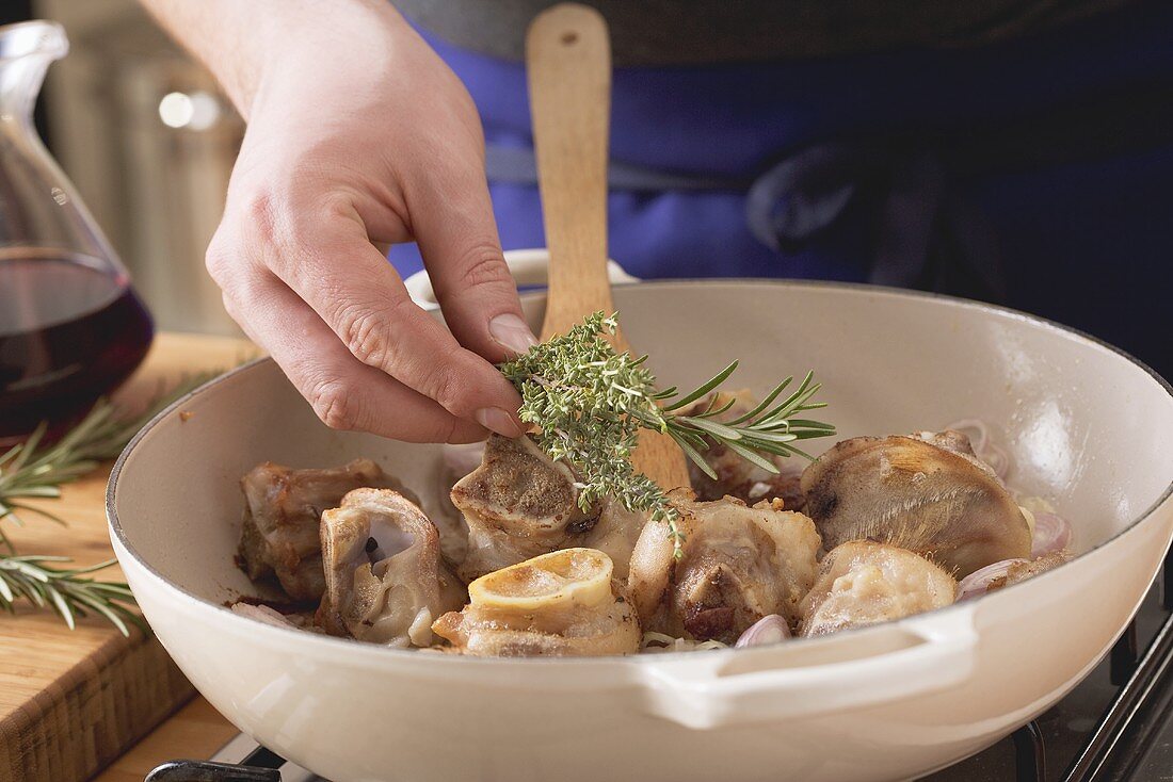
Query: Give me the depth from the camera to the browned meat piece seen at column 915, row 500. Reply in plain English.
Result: It's about 23.1 in away.
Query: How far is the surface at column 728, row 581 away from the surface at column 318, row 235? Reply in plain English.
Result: My estimate is 6.5 in.
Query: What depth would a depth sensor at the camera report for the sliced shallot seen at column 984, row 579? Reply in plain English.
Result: About 22.5 in from the camera.
